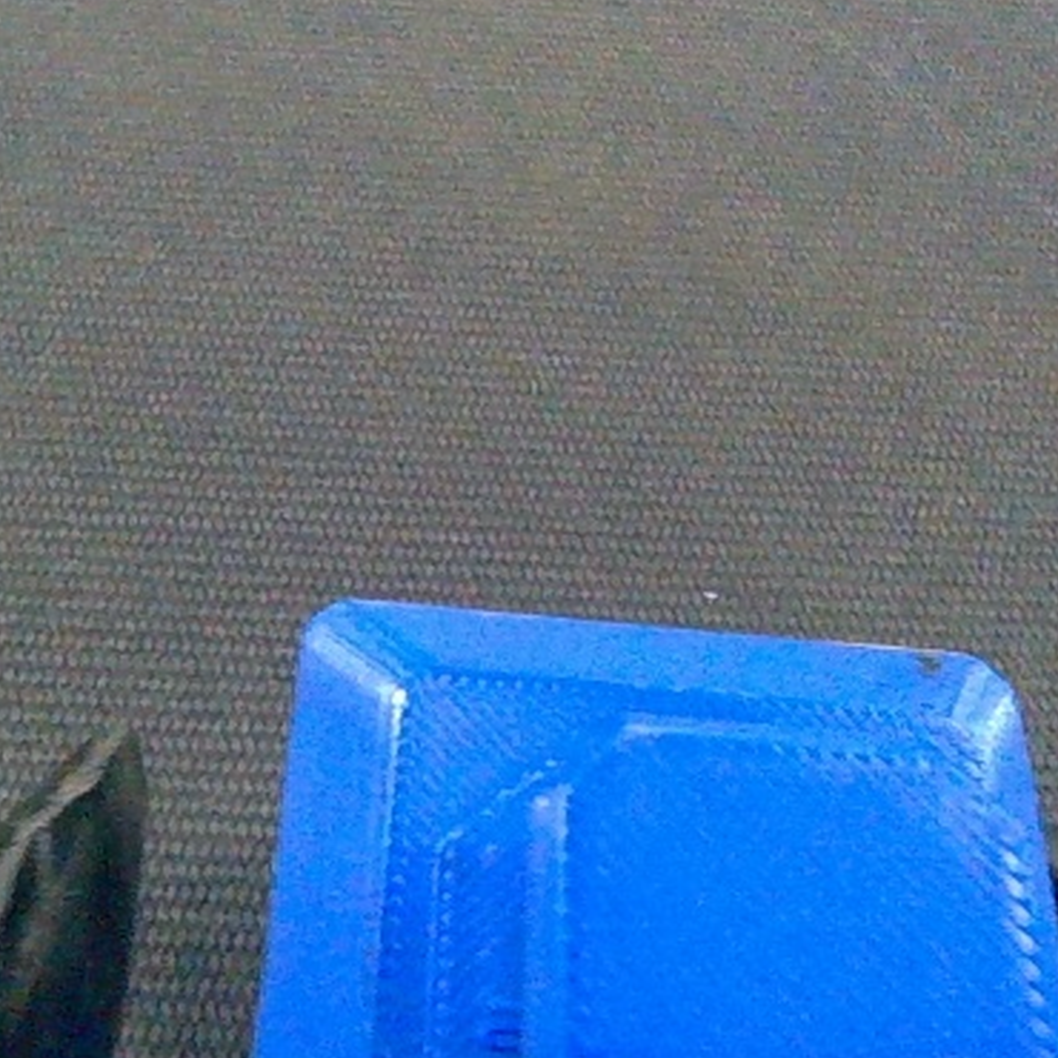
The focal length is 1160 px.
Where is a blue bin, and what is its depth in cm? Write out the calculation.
Location: (639, 899)
Edge pixels: (275, 886), (1047, 886)
Size in the image = 1047 - 275 = 772 px
Actual size: about 4.5 cm
Distance = focal length * actual size / size in the image = 1160 * 4.5 / 772 = 6.8 cm
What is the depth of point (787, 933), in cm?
6.4
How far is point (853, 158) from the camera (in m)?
0.193
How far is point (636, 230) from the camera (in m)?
0.182
